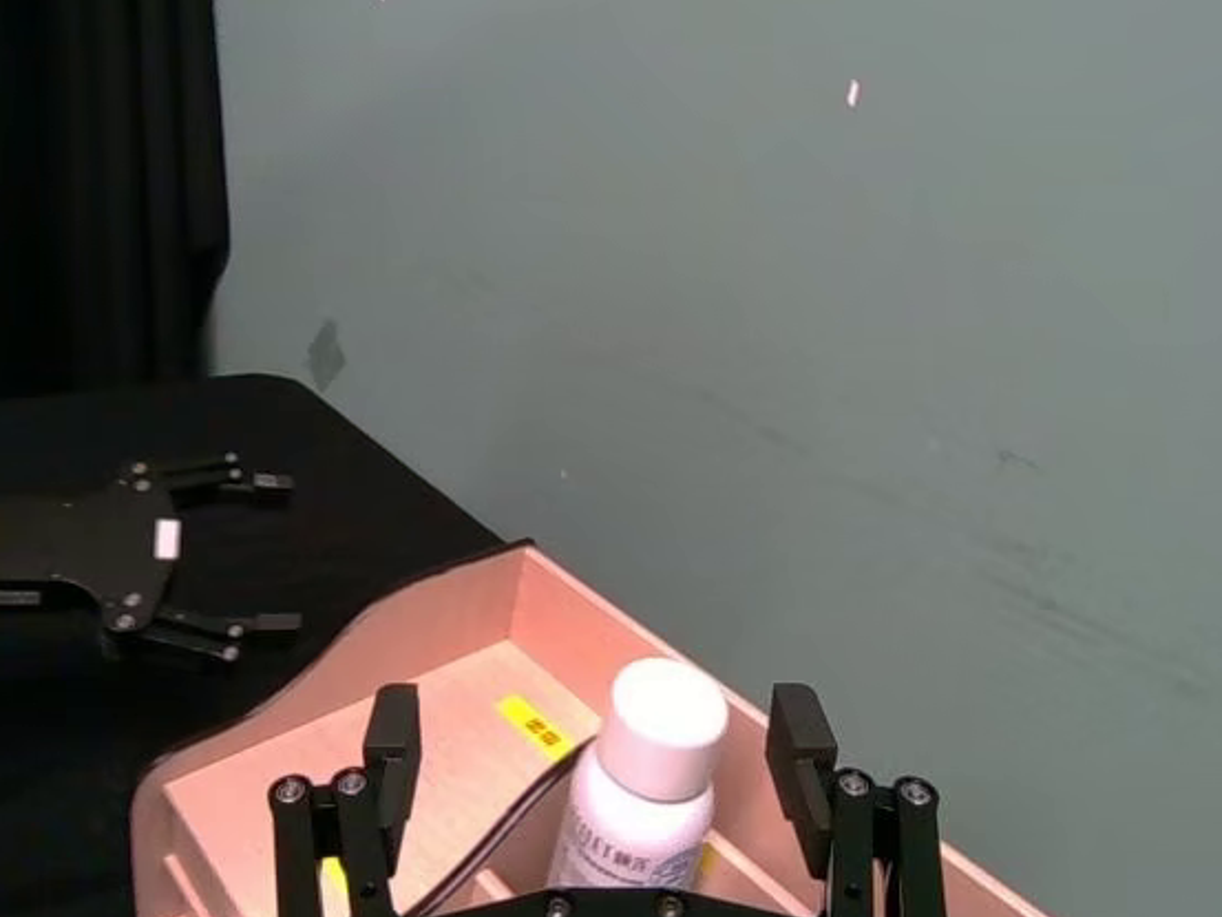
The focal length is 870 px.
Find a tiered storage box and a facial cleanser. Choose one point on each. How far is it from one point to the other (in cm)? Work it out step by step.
Tiered storage box: pixel (332, 677), depth ≈ 36.8 cm
Facial cleanser: pixel (637, 798), depth ≈ 25.3 cm
Gap across the image ≈ 11.9 cm
Depth gap = 36.8 - 25.3 = 11.5 cm
Total distance = sqrt(gap across the image^2 + depth gap^2) = sqrt(11.9^2 + 11.5^2) = 16.5 cm
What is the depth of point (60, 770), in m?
0.42
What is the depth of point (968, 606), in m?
0.43
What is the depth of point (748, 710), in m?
0.34
